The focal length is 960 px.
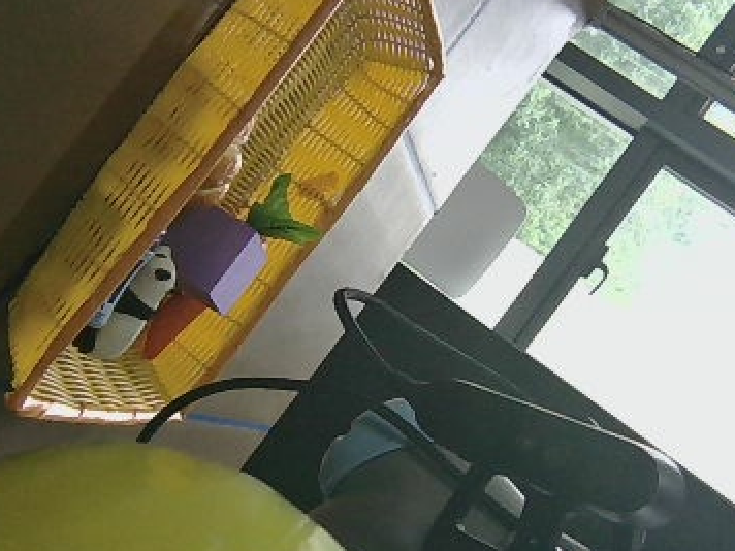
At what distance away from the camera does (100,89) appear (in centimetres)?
57.8

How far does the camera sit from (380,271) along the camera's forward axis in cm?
137.6

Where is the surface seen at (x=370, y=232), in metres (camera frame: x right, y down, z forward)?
(0.004, -0.054, 1.206)

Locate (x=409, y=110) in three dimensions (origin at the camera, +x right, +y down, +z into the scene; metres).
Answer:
(0.038, -0.148, 0.866)

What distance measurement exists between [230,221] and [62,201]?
142 mm

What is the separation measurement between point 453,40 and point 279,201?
329mm

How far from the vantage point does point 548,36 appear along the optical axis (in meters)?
1.348

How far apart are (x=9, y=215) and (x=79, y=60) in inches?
4.11

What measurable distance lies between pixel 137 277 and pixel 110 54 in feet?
0.504

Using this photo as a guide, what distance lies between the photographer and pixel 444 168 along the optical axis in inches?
52.02

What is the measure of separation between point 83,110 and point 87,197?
0.069 m

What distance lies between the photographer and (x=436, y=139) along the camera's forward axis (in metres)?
1.203

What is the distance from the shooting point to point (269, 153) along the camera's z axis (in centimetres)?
80.9

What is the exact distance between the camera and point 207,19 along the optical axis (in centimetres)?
63.0

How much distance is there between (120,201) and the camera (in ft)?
2.005

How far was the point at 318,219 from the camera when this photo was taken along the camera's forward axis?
857 millimetres

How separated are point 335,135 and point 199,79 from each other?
0.797 ft

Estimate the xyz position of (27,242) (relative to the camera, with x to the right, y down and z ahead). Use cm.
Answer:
(-21.3, -2.0, 61.3)
